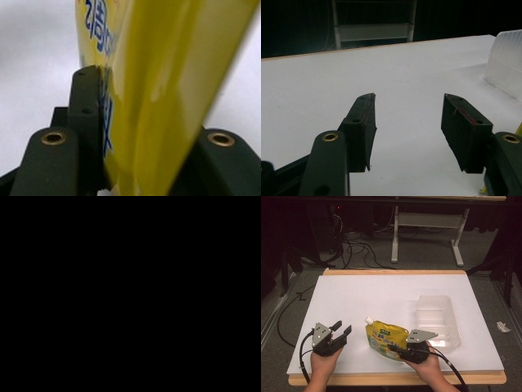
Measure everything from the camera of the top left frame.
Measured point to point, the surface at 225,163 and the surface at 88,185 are 3.6 cm apart.
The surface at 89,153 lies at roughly 8.2 cm from the camera.
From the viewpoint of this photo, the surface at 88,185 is 8.4 cm away.
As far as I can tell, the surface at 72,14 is 29.8 cm from the camera.
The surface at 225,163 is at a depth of 7.0 cm.
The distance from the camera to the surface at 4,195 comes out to 6.7 cm.
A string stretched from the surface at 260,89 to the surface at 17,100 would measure 17.6 cm.
